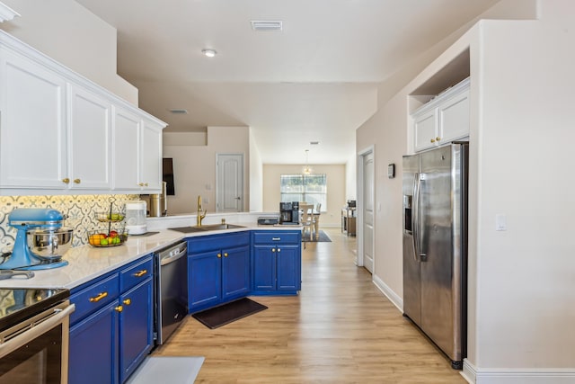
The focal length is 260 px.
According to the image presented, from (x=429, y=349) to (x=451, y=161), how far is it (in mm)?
1629

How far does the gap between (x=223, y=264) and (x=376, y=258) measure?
2204 mm

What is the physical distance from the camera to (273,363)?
6.94ft

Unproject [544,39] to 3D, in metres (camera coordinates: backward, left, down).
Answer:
(-1.88, -1.83, -1.09)

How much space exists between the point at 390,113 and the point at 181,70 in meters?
2.88

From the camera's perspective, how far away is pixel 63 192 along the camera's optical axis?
177 centimetres

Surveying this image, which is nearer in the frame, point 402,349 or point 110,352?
point 110,352

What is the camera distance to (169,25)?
2.59 m

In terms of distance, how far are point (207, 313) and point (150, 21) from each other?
3.03 m

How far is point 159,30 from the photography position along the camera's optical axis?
266 centimetres

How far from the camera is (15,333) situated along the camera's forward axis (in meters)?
1.02

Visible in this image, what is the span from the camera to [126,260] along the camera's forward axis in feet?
5.92

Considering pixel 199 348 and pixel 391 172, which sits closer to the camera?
pixel 199 348

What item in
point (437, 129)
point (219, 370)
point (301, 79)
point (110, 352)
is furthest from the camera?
point (301, 79)

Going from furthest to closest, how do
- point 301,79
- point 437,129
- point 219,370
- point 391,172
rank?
point 301,79, point 391,172, point 437,129, point 219,370

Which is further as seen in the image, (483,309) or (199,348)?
(199,348)

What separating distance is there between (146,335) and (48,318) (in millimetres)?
1101

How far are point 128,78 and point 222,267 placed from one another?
3.21m

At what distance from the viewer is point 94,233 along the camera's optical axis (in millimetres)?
2188

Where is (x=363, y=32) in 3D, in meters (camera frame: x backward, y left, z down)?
(-2.70, -0.78, -1.63)

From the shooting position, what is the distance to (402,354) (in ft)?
7.32

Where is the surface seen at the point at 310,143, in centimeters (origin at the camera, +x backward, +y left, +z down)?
(-790, -69, -146)

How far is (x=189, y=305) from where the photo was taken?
9.27 feet
